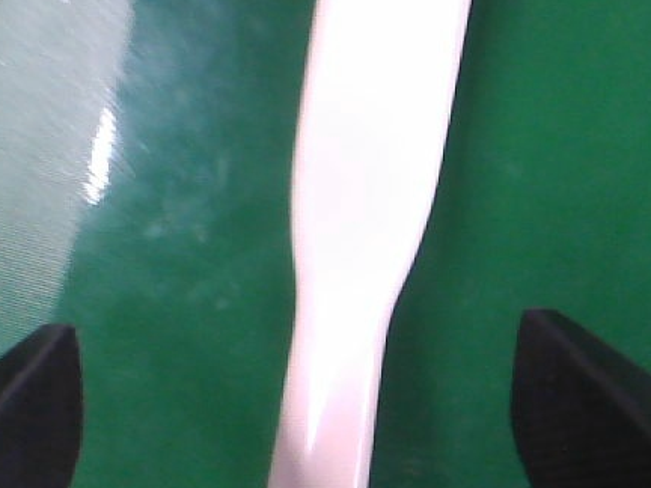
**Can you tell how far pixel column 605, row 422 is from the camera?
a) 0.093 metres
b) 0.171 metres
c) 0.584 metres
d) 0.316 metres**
a

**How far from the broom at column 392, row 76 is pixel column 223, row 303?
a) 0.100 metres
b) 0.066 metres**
a

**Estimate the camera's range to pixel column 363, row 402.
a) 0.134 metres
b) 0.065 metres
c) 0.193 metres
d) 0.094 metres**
c

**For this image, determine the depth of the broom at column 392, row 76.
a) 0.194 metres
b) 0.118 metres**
a

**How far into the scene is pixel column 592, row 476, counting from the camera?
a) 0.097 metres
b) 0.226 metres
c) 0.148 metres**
a

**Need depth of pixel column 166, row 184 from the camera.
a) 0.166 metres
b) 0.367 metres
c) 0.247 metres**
c

